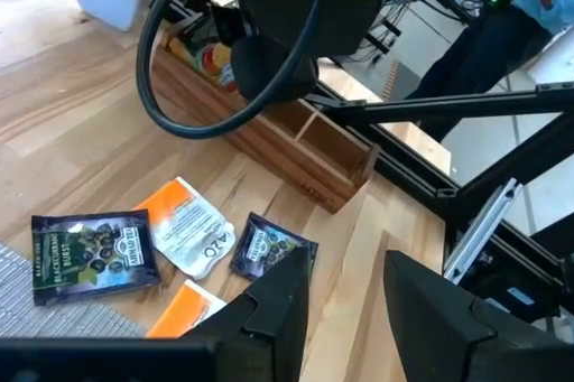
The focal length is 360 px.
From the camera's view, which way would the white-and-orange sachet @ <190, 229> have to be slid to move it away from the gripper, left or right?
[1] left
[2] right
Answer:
[1] left
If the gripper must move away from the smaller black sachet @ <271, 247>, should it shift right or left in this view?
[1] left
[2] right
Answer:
[2] right
